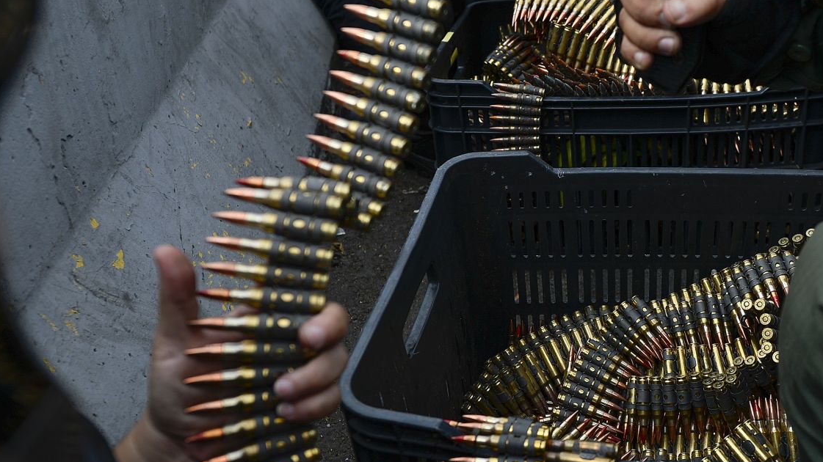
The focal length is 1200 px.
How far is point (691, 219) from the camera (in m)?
1.05
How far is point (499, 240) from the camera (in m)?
1.04
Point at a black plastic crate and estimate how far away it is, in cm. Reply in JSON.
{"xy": [628, 117], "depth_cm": 111.5}
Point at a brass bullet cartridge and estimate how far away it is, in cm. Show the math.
Location: (286, 224)
Edges: (214, 213), (338, 235)
Size in the image = sqrt((338 - 214)^2 + (235 - 213)^2) = 126 px
True size ≈ 7.5 cm
Depth = focal length * true size / size in the image = 1200 * 7.5 / 126 = 71.4 cm
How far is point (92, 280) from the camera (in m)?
0.96
